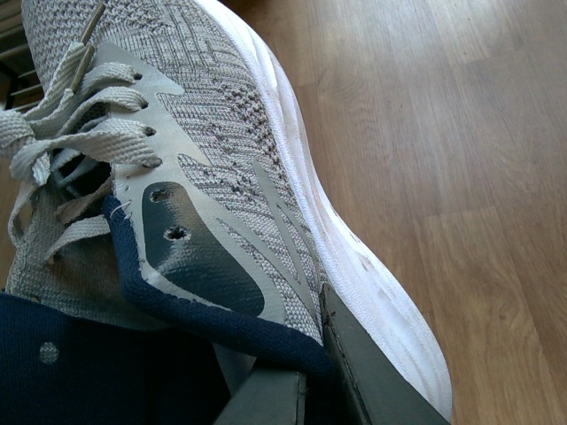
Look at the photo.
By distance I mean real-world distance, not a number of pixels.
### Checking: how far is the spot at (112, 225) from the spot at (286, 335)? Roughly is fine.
Around 4 cm, point to point.

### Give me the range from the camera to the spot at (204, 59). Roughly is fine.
I'd say 12 cm.

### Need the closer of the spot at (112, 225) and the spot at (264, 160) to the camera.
Pretty sure it's the spot at (112, 225).

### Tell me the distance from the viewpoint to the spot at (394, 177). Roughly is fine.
Depth: 56 cm.

